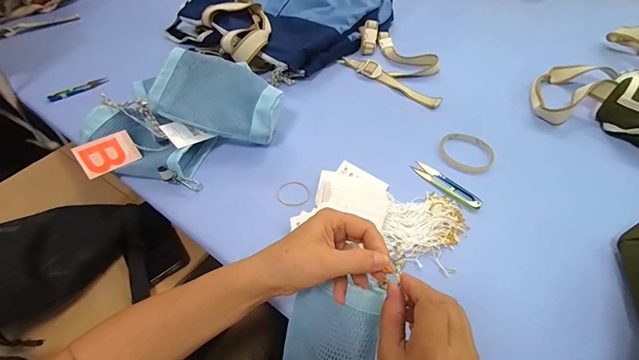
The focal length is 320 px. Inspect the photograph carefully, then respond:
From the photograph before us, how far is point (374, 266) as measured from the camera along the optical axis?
0.269m

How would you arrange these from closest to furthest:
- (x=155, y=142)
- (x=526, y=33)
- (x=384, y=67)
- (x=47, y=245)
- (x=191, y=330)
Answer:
(x=191, y=330) < (x=47, y=245) < (x=155, y=142) < (x=384, y=67) < (x=526, y=33)

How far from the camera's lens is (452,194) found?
0.485 m

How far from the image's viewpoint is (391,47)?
742mm

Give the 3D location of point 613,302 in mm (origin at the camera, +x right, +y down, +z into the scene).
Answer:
(334, 139, 365)

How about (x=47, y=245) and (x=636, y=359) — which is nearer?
(x=636, y=359)

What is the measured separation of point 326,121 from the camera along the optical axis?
620mm

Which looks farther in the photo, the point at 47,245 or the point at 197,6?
the point at 197,6

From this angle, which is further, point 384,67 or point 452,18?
point 452,18

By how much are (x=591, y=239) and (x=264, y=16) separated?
2.510 feet

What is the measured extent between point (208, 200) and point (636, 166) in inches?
26.52

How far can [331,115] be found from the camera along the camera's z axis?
2.056 feet

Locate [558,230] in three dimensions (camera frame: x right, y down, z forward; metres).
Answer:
(0.328, 0.069, 0.441)

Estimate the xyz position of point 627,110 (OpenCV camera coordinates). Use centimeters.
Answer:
(50.8, -11.4, 52.9)

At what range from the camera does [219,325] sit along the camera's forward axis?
11.68 inches

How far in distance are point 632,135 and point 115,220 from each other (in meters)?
0.844

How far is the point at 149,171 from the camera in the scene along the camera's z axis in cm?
51.7

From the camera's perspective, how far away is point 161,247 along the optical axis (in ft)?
1.691

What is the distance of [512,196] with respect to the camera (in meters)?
0.487

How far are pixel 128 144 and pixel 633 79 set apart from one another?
0.856 meters

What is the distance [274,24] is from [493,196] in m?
0.621

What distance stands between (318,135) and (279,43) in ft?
0.816

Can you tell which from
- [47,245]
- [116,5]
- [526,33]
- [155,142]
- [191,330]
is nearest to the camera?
[191,330]
